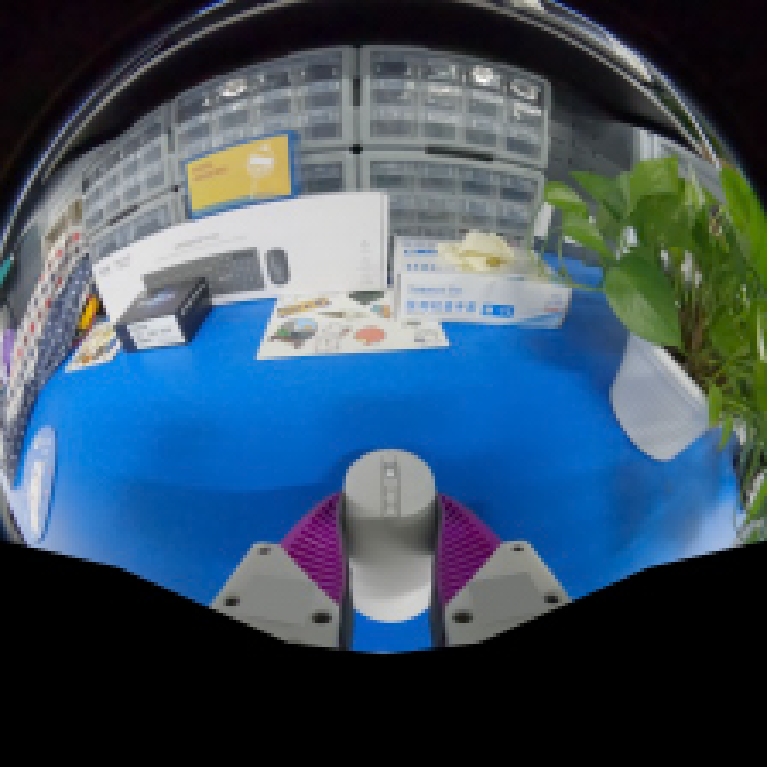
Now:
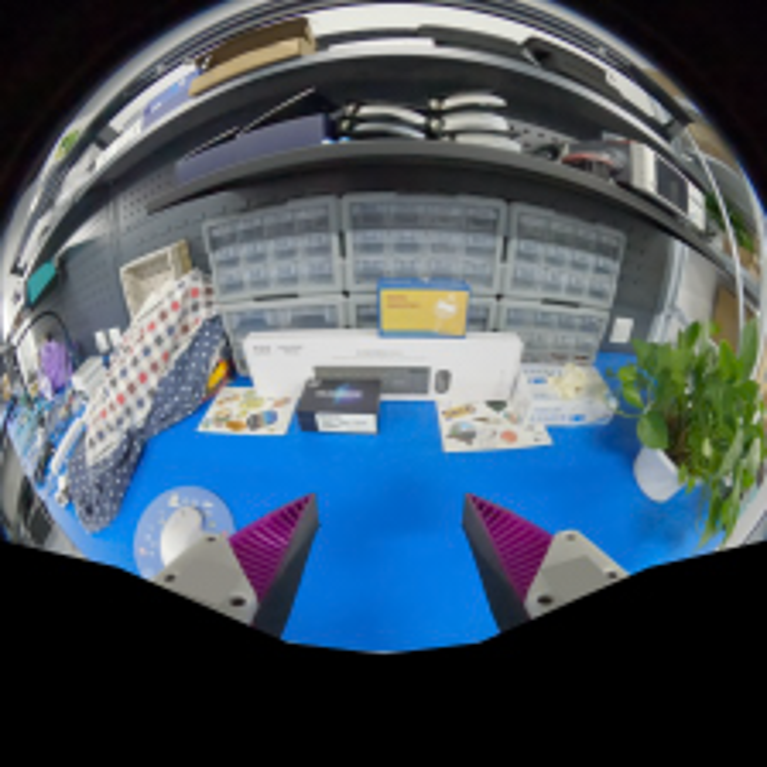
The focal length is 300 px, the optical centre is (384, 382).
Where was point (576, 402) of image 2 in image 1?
[491, 278]
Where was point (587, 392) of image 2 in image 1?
[512, 268]
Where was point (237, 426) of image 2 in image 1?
[87, 359]
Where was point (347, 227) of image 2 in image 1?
[174, 122]
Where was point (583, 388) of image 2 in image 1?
[505, 262]
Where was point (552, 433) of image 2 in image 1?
[452, 331]
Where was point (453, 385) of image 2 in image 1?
[293, 270]
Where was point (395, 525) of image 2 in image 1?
[157, 465]
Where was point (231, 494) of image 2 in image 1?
[62, 429]
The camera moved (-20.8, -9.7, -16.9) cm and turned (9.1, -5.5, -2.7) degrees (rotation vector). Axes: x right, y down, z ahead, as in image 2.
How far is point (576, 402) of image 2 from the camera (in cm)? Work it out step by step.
In image 1: (491, 278)
Lens distortion: too large to triangulate
Estimated depth ≈ 47.5 cm
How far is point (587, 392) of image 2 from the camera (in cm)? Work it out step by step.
In image 1: (512, 268)
Lens distortion: too large to triangulate
Estimated depth ≈ 49.2 cm
